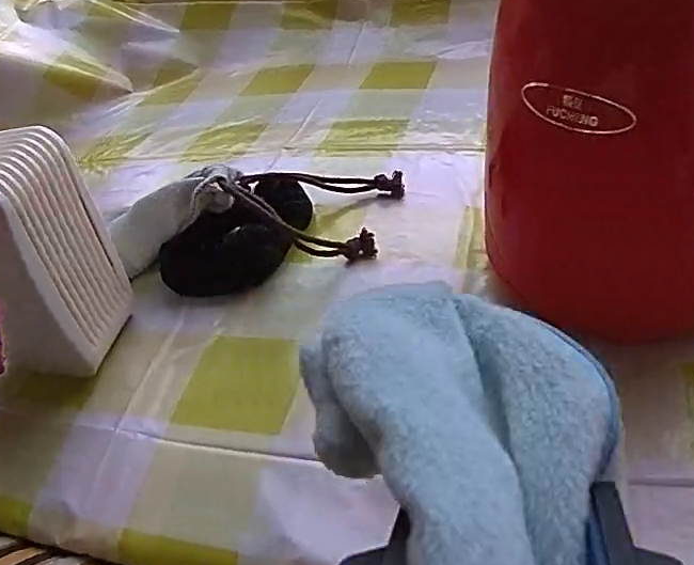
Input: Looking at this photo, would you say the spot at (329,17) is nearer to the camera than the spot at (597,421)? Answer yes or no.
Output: no
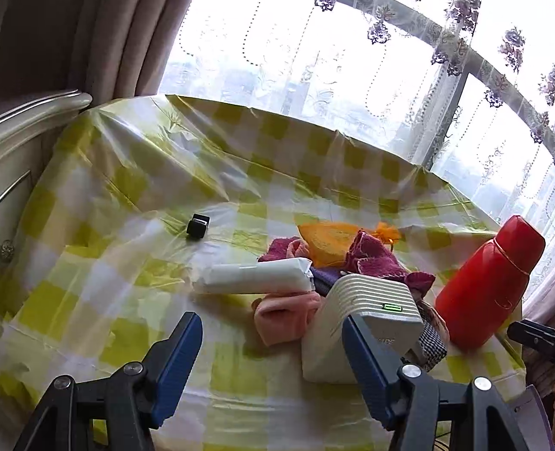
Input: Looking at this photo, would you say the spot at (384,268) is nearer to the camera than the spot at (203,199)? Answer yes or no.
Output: yes
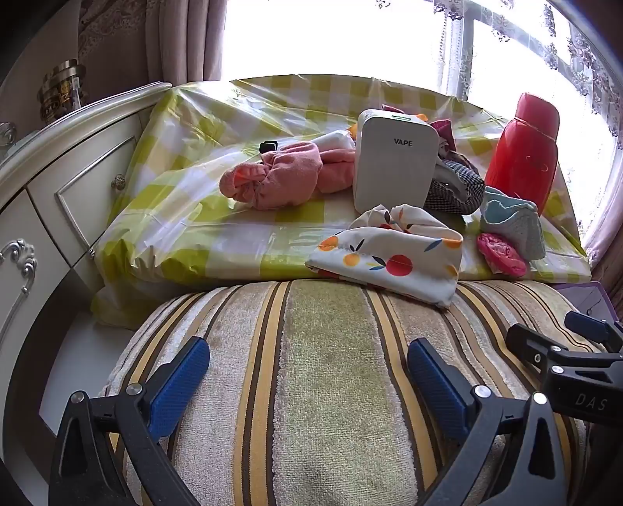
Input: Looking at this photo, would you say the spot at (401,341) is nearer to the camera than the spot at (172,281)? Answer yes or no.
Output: yes
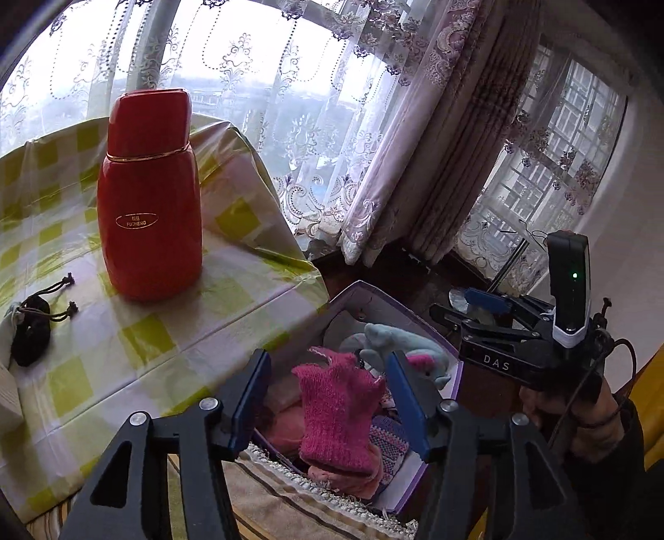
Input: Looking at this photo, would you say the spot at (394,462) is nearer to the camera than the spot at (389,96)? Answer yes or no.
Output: yes
